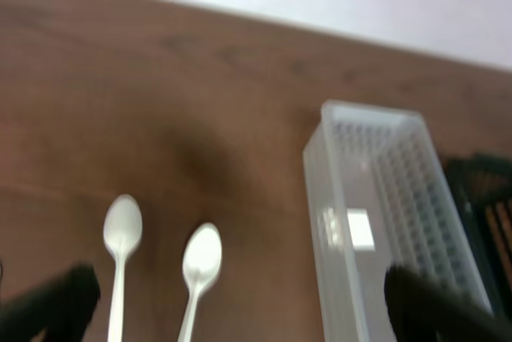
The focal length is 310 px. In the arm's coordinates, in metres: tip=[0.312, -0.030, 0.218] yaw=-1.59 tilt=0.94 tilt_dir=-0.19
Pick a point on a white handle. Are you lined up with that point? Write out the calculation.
White handle: at (116, 318)
Spot straight below the gripper: (181, 312)
Error right in the picture ≈ -0.059 m
Error up in the picture ≈ -0.006 m
Picture right, in the arm's axes = (cos(yaw), sin(yaw)) = (cos(-1.59), sin(-1.59)) = (-0.019, -1.000)
Picture up, in the arm's axes = (-sin(yaw), cos(yaw)) = (1.000, -0.019)
Move = error right × picture right + error up × picture up = -0.059 × (-0.019, -1.000) + (-0.006) × (1.000, -0.019) = (-0.005, 0.059) m
Goal = tip + move = (0.312, -0.030) + (-0.005, 0.059) = (0.307, 0.029) m
Distance to move = √((-0.005)² + 0.059²) = 0.059 m
Lined up (within 0.02 m)? 0.059 ≥ 0.02, so no
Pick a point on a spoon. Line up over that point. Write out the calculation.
Spoon: at (202, 257)
Spot straight below the gripper: (181, 312)
Error right in the picture ≈ 0.016 m
Error up in the picture ≈ 0.051 m
Picture right, in the arm's axes = (cos(yaw), sin(yaw)) = (cos(-1.59), sin(-1.59)) = (-0.019, -1.000)
Picture up, in the arm's axes = (-sin(yaw), cos(yaw)) = (1.000, -0.019)
Move = error right × picture right + error up × picture up = 0.016 × (-0.019, -1.000) + 0.051 × (1.000, -0.019) = (0.051, -0.017) m
Goal = tip + move = (0.312, -0.030) + (0.051, -0.017) = (0.363, -0.047) m
Distance to move = √(0.051² + (-0.017)²) = 0.054 m
Already lined up (within 0.02 m)? 0.054 ≥ 0.02, so no
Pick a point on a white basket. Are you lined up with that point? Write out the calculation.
White basket: at (373, 169)
Spot straight below the gripper: (181, 312)
Error right in the picture ≈ 0.246 m
Error up in the picture ≈ 0.184 m
Picture right, in the arm's axes = (cos(yaw), sin(yaw)) = (cos(-1.59), sin(-1.59)) = (-0.019, -1.000)
Picture up, in the arm's axes = (-sin(yaw), cos(yaw)) = (1.000, -0.019)
Move = error right × picture right + error up × picture up = 0.246 × (-0.019, -1.000) + 0.184 × (1.000, -0.019) = (0.179, -0.249) m
Goal = tip + move = (0.312, -0.030) + (0.179, -0.249) = (0.491, -0.279) m
Distance to move = √(0.179² + (-0.249)²) = 0.307 m
Lined up (within 0.02 m)? 0.307 ≥ 0.02, so no
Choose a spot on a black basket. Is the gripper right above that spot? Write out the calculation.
Black basket: at (493, 188)
Spot straight below the gripper: (181, 312)
Error right in the picture ≈ 0.377 m
Error up in the picture ≈ 0.146 m
Picture right, in the arm's axes = (cos(yaw), sin(yaw)) = (cos(-1.59), sin(-1.59)) = (-0.019, -1.000)
Picture up, in the arm's axes = (-sin(yaw), cos(yaw)) = (1.000, -0.019)
Move = error right × picture right + error up × picture up = 0.377 × (-0.019, -1.000) + 0.146 × (1.000, -0.019) = (0.139, -0.380) m
Goal = tip + move = (0.312, -0.030) + (0.139, -0.380) = (0.451, -0.410) m
Distance to move = √(0.139² + (-0.380)²) = 0.405 m
Lined up (within 0.02 m)? 0.405 ≥ 0.02, so no
